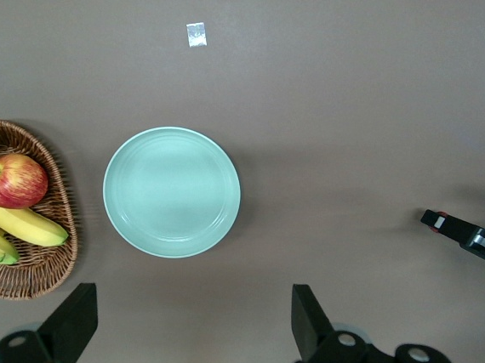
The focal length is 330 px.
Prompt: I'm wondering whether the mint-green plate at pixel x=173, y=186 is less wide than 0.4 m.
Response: yes

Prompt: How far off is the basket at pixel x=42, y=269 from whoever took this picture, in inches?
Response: 20.2

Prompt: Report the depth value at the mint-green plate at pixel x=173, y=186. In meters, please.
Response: 0.494

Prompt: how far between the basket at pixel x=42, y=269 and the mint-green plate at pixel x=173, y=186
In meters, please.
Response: 0.247

